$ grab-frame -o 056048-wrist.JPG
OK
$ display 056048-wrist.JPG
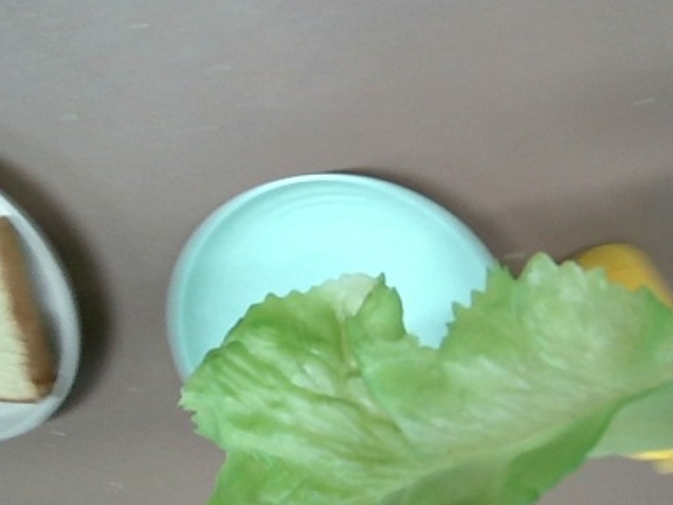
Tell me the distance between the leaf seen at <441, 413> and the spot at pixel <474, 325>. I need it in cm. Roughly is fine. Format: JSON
{"estimate_cm": 2}
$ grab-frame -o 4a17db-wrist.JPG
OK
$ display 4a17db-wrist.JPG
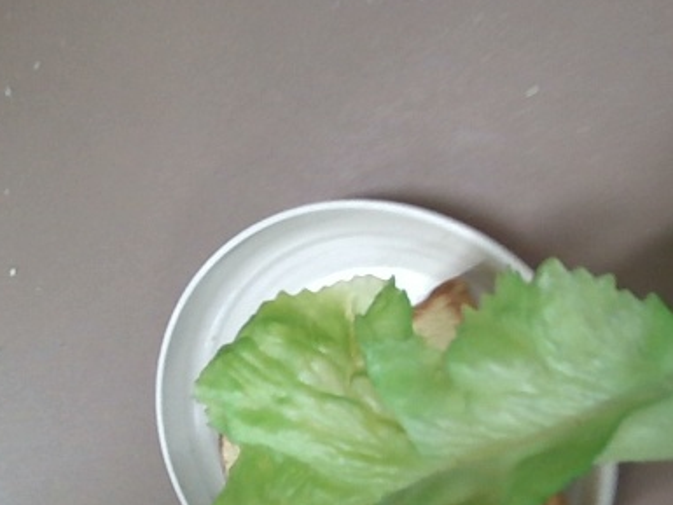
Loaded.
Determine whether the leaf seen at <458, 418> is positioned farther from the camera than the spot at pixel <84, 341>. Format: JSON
{"estimate": false}
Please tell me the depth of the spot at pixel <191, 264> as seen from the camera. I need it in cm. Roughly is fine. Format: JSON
{"estimate_cm": 33}
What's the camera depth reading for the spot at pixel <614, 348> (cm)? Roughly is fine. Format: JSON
{"estimate_cm": 15}
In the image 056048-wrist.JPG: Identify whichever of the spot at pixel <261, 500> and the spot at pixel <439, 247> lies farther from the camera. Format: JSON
{"estimate": "spot at pixel <439, 247>"}
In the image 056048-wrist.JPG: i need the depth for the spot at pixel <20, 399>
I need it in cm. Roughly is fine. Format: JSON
{"estimate_cm": 45}
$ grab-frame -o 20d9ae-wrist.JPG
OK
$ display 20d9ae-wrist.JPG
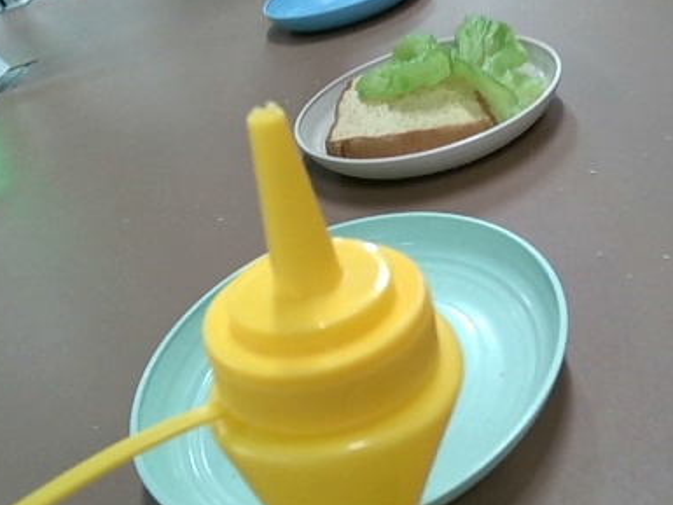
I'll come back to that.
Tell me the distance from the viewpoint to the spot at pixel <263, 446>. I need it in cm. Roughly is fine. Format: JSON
{"estimate_cm": 10}
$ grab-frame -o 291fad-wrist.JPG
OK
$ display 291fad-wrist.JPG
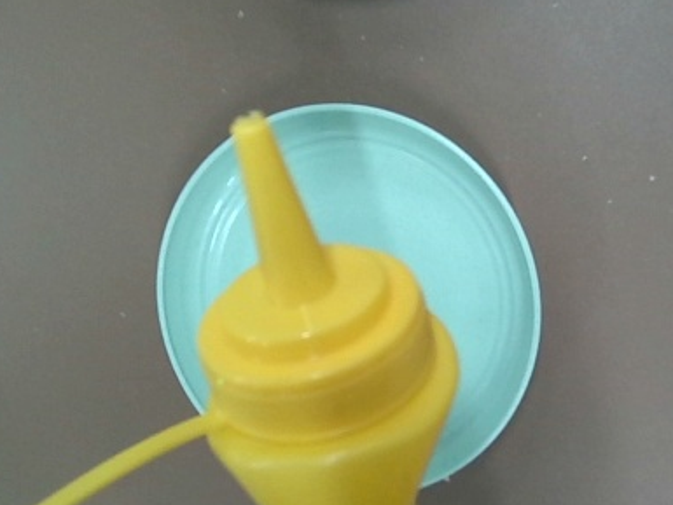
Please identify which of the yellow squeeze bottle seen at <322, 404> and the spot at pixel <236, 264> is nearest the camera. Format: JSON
{"estimate": "yellow squeeze bottle seen at <322, 404>"}
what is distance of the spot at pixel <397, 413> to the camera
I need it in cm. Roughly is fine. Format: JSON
{"estimate_cm": 10}
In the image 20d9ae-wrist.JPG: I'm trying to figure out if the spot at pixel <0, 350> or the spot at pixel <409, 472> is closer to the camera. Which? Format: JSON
{"estimate": "spot at pixel <409, 472>"}
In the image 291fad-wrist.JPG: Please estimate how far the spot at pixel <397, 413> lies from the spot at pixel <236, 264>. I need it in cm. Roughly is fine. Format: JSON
{"estimate_cm": 28}
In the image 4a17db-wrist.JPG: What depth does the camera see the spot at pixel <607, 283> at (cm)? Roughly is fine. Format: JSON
{"estimate_cm": 17}
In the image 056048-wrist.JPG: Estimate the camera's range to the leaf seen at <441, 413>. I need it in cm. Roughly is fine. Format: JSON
{"estimate_cm": 15}
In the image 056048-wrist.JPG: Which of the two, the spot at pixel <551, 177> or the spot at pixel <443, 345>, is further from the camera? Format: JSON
{"estimate": "spot at pixel <551, 177>"}
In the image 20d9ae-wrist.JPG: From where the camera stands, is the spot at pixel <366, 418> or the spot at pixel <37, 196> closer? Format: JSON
{"estimate": "spot at pixel <366, 418>"}
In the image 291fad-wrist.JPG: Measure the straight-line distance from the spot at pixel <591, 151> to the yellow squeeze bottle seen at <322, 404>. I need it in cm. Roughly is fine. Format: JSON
{"estimate_cm": 26}
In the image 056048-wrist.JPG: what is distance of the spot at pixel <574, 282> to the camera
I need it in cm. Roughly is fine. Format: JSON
{"estimate_cm": 16}
